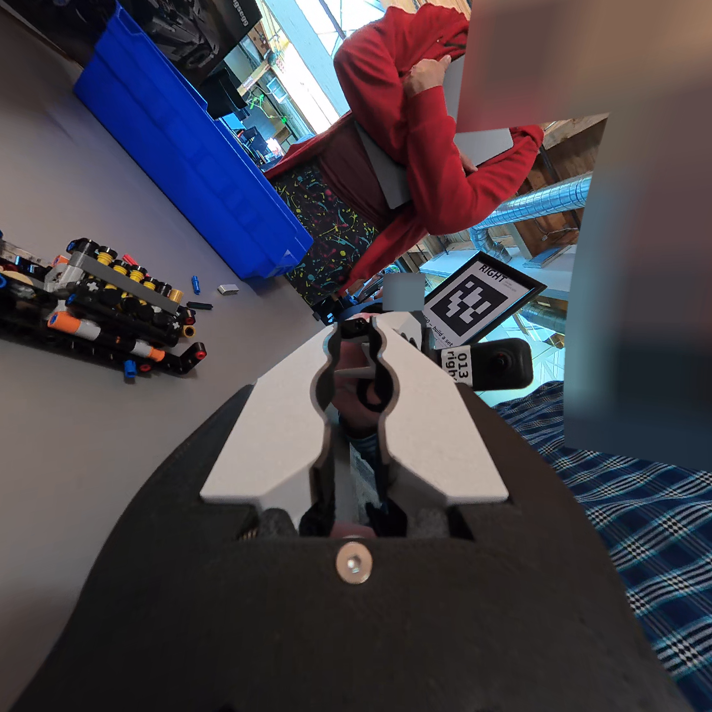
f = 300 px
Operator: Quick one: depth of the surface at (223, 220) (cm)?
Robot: Approximately 37.7 cm.
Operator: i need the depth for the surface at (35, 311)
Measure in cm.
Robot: I'd estimate 13.1 cm.
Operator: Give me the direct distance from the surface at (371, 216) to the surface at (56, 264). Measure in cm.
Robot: About 65.3 cm, straight-line.
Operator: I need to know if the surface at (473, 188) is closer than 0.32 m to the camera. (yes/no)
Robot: no
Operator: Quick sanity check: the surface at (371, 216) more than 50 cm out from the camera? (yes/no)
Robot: yes
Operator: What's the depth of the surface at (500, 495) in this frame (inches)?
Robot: The surface at (500, 495) sits about 2.5 in away.
